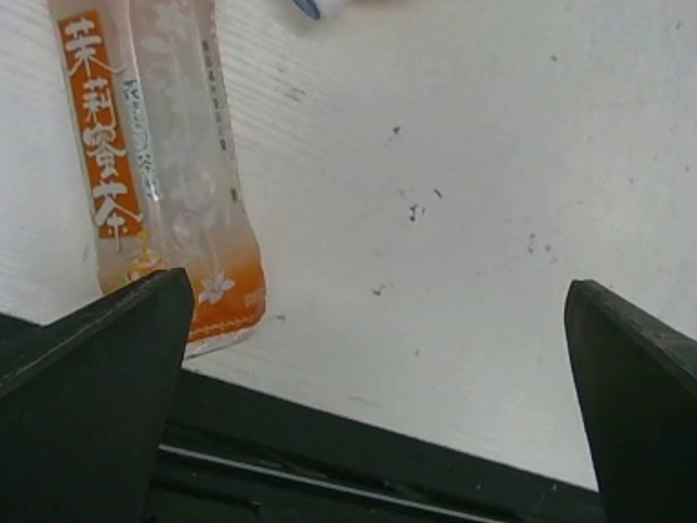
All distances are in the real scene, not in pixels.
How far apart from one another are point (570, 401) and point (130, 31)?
296 mm

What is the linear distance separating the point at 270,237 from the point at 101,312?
224mm

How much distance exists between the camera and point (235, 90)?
1.073ft

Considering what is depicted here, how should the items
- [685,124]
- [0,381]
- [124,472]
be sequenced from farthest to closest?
[685,124]
[124,472]
[0,381]

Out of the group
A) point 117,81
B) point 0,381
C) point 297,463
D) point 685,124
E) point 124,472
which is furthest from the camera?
point 685,124

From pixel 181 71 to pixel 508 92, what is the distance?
0.581 feet

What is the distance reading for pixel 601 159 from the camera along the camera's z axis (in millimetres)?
383

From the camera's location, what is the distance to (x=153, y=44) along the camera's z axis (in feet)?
0.844

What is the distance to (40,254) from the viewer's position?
31.6 cm

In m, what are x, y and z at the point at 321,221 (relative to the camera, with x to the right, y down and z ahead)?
(-0.013, -0.020, 0.346)

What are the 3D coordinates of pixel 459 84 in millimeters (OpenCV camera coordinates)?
(56, -90, 355)

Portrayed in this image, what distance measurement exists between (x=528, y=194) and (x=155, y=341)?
0.279m

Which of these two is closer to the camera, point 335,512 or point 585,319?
point 585,319

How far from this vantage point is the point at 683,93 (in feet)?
1.288

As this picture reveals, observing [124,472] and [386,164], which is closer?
[124,472]

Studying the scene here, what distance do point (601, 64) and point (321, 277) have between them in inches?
7.53

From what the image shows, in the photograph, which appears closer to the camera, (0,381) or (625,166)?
(0,381)

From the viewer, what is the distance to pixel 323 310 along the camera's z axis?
353mm

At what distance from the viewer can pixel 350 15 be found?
1.101ft

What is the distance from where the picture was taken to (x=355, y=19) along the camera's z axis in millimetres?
336

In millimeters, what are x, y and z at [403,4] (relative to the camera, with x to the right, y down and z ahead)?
(27, -126, 342)

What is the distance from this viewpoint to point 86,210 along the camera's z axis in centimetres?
31.8

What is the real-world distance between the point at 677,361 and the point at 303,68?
26.9cm
